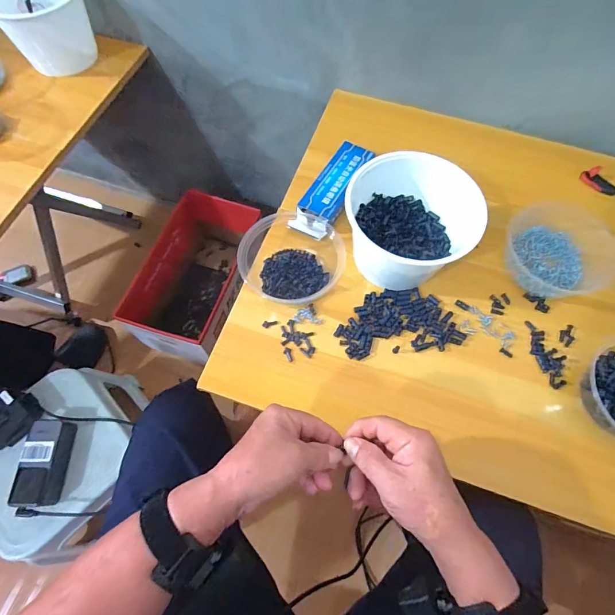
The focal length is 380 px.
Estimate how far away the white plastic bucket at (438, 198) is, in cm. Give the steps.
Opposite edges: (345, 213), (487, 213)
True span ≈ 19.0 cm
Span in the image = 487 - 345 = 142 px
Distance = focal length * true span / span in the image = 380 * 19.0 / 142 = 50.8 cm
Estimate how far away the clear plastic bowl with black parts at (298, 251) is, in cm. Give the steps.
Opposite edges: (236, 257), (346, 257)
True span ≈ 15.0 cm
Span in the image = 346 - 236 = 110 px
Distance = focal length * true span / span in the image = 380 * 15.0 / 110 = 51.8 cm
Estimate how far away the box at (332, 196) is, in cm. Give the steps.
Opposite edges: (357, 145), (303, 233)
True span ≈ 15.9 cm
Span in the image = sqrt((357 - 303)^2 + (233 - 145)^2) = 103 px
Distance = focal length * true span / span in the image = 380 * 15.9 / 103 = 58.7 cm
